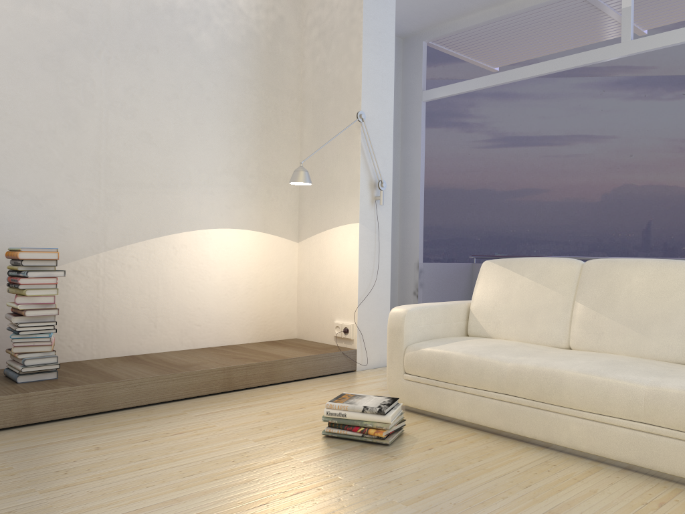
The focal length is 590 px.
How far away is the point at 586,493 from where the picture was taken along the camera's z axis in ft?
7.06

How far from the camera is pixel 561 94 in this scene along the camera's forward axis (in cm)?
1029

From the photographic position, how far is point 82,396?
3.01 metres

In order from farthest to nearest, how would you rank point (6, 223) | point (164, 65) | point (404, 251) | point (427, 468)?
point (404, 251), point (164, 65), point (6, 223), point (427, 468)

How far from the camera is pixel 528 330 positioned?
3299 mm

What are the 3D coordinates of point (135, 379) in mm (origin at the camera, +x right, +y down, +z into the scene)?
(-1116, 658, 3198)

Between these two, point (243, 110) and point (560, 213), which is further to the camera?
point (560, 213)

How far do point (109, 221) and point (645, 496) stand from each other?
3263mm

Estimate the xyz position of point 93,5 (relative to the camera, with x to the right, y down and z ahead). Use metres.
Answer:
(-1.56, -1.58, 3.71)

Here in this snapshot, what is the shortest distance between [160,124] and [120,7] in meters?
0.77

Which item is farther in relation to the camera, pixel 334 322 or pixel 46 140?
pixel 334 322

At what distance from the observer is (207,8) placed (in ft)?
14.0

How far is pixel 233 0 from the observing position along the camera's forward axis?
4.40m

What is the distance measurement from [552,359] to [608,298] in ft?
1.75

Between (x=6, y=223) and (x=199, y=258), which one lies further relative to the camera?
(x=199, y=258)

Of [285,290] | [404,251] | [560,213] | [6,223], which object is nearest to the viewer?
[6,223]

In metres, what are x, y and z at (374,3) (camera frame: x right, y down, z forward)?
(0.24, -1.89, 4.41)

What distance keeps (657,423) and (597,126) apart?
901 cm

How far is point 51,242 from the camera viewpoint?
3567mm

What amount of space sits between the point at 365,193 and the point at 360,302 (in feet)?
2.65

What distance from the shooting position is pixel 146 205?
3.97m

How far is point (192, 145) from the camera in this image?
4196 mm

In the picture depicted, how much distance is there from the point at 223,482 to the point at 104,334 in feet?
6.43
